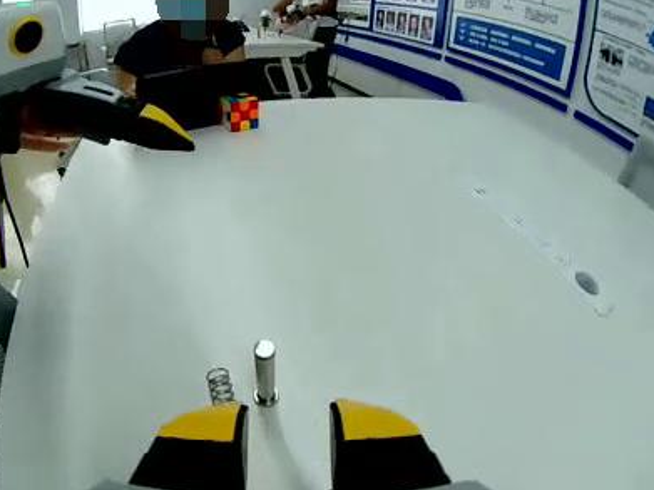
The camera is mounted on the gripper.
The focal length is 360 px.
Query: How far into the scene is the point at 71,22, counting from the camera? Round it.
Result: about 286 centimeters
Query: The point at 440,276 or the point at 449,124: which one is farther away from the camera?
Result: the point at 449,124
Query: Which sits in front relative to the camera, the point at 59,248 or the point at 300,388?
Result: the point at 300,388
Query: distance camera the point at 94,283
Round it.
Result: about 27 centimeters
